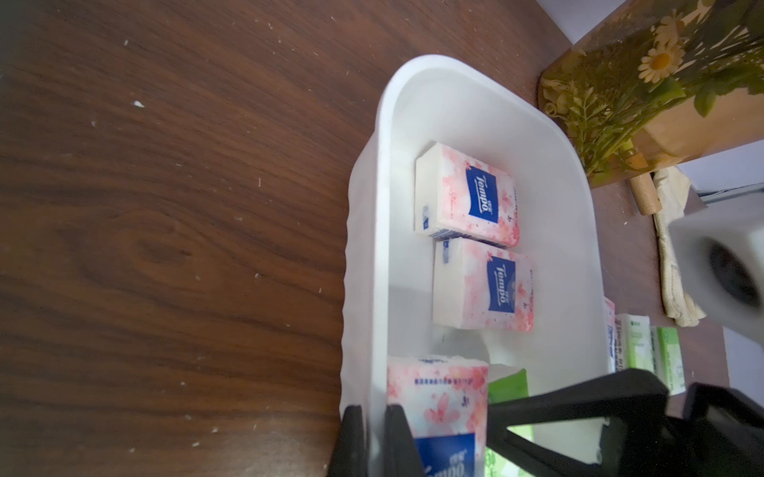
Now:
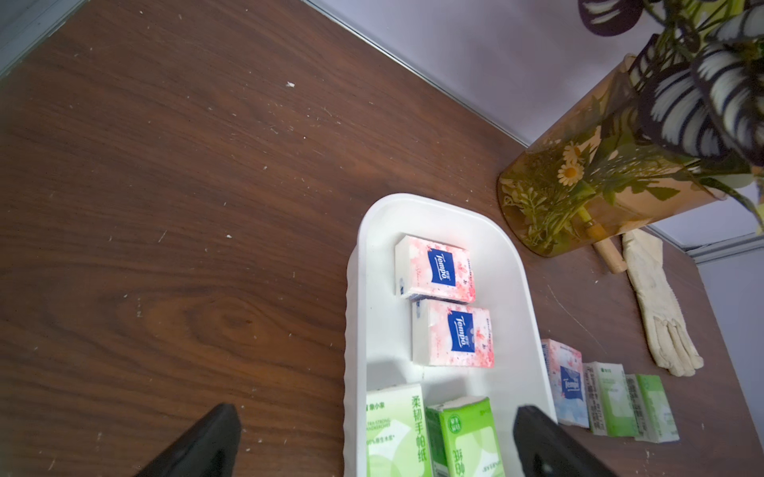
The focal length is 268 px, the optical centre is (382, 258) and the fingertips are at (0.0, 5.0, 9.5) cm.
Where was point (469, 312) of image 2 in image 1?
[512, 260]
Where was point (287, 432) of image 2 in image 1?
[256, 415]
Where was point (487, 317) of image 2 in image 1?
[531, 268]
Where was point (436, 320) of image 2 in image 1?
[472, 269]
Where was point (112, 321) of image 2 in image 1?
out of view
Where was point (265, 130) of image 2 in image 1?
out of view
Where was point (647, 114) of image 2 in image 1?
out of view
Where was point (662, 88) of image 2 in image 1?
out of view
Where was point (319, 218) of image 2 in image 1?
[298, 96]
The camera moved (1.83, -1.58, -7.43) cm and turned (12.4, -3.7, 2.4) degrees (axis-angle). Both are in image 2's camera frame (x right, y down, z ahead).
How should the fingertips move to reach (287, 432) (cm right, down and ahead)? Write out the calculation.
In image 1: (256, 415)
Lens distortion: small
Without the rotation = (256, 415) rotated by (-12.4, 3.7, -2.4) degrees = (266, 505)
Parallax in y = 505 - 432 = 73 px
Pixels from centre = 505 - 258 = 247 px
Depth = (focal length × move down - pixels from centre × move ahead) / parallax = (268 × (-1.58) - 247 × (-7.43)) / 73 = (-423.44 - (-1835.21)) / 73 = 1411.77 / 73 = 19.3 cm
Right of the camera ≈ -6.8 cm
Down from the camera ≈ 11.7 cm
From the fingertips = (right, down, depth) - fingertips = (-6.8, 11.7, 19.3) - (0.0, 5.0, 9.5) = (-6.8, 6.7, 9.8) cm
Between the fingers? no
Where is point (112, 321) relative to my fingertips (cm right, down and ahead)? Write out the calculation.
In image 1: out of view, so can't triangulate
Depth ≈ 16.7 cm
Right of the camera ≈ -16.9 cm
Down from the camera ≈ 3.6 cm
From the fingertips = (right, down, depth) - fingertips = (-16.9, 3.6, 16.7) - (0.0, 5.0, 9.5) = (-16.9, -1.4, 7.2) cm
Between the fingers? no
